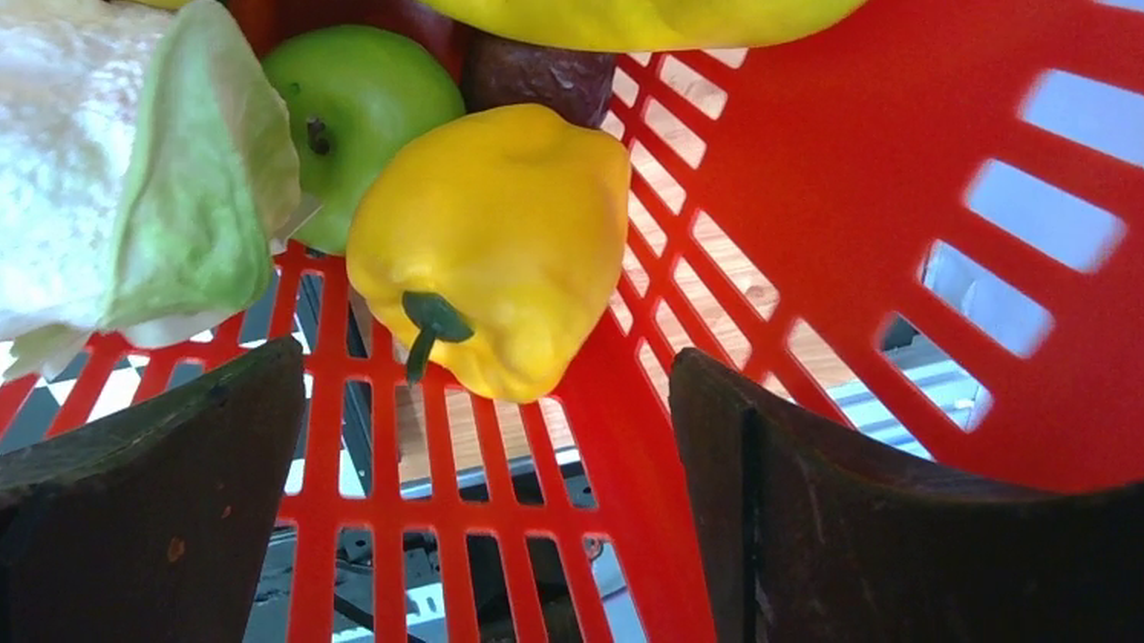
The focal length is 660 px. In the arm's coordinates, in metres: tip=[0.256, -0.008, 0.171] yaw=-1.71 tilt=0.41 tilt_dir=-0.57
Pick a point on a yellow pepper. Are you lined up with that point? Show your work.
Yellow pepper: at (498, 245)
Where the gripper would land: (476, 316)
Gap right in the picture: about 0.007 m
Gap up in the picture: about 0.015 m
Picture right, in the arm's axes = (cos(yaw), sin(yaw)) = (cos(-1.71), sin(-1.71)) = (-0.139, -0.990)
Picture up, in the arm's axes = (-sin(yaw), cos(yaw)) = (0.990, -0.139)
Move = gap right * picture right + gap up * picture up = 0.007 * (-0.139, -0.990) + 0.015 * (0.990, -0.139) = (0.014, -0.009) m
Target = tip + move = (0.256, -0.008) + (0.014, -0.009) = (0.270, -0.017) m
Distance to move = sqrt(0.014^2 + (-0.009)^2) = 0.017 m
Lined up (within 0.02 m)? 0.017 < 0.02, so yes
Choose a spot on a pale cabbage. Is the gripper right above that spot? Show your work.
Pale cabbage: at (52, 199)
Where the gripper would land: (476, 316)
Gap right in the picture: about -0.077 m
Gap up in the picture: about 0.044 m
Picture right, in the arm's axes = (cos(yaw), sin(yaw)) = (cos(-1.71), sin(-1.71)) = (-0.139, -0.990)
Picture up, in the arm's axes = (-sin(yaw), cos(yaw)) = (0.990, -0.139)
Move = gap right * picture right + gap up * picture up = -0.077 * (-0.139, -0.990) + 0.044 * (0.990, -0.139) = (0.054, 0.070) m
Target = tip + move = (0.256, -0.008) + (0.054, 0.070) = (0.310, 0.062) m
Distance to move = sqrt(0.054^2 + 0.070^2) = 0.088 m
Lined up (within 0.02 m)? 0.088 >= 0.02, so no
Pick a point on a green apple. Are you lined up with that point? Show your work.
Green apple: at (351, 101)
Where the gripper would land: (476, 316)
Gap right in the picture: about -0.028 m
Gap up in the picture: about 0.037 m
Picture right, in the arm's axes = (cos(yaw), sin(yaw)) = (cos(-1.71), sin(-1.71)) = (-0.139, -0.990)
Picture up, in the arm's axes = (-sin(yaw), cos(yaw)) = (0.990, -0.139)
Move = gap right * picture right + gap up * picture up = -0.028 * (-0.139, -0.990) + 0.037 * (0.990, -0.139) = (0.041, 0.023) m
Target = tip + move = (0.256, -0.008) + (0.041, 0.023) = (0.297, 0.015) m
Distance to move = sqrt(0.041^2 + 0.023^2) = 0.047 m
Lined up (within 0.02 m)? 0.047 >= 0.02, so no
